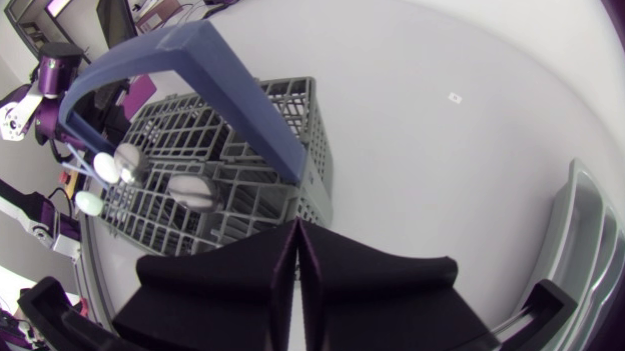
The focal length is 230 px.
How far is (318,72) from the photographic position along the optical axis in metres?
0.329

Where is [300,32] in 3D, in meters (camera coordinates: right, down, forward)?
(-0.020, -0.294, 0.402)

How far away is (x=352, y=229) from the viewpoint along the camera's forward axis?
8.58 inches

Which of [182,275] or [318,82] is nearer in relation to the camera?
[182,275]

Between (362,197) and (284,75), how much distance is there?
0.238 metres

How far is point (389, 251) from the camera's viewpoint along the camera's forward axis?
0.656 ft

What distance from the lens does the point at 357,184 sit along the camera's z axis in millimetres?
237

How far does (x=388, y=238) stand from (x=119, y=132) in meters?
0.349

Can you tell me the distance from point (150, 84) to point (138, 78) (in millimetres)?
170

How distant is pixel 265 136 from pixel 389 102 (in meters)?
0.229

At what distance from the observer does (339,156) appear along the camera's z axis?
25.7cm

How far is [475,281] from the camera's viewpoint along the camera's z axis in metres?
0.162

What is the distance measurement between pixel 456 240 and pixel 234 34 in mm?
623

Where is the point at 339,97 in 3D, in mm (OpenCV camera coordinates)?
(37, -106, 297)

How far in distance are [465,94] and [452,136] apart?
0.084m

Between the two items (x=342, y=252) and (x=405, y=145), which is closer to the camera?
(x=342, y=252)

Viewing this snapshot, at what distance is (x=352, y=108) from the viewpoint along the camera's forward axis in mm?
283

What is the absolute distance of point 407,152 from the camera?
0.784ft

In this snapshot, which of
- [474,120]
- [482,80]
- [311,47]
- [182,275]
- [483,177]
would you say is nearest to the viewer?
[182,275]

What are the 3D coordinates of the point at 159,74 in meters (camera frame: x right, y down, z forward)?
(-0.448, -0.295, 0.512)

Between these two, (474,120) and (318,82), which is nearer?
(474,120)

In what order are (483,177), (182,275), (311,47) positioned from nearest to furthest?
(182,275), (483,177), (311,47)

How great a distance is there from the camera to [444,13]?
34.9 centimetres
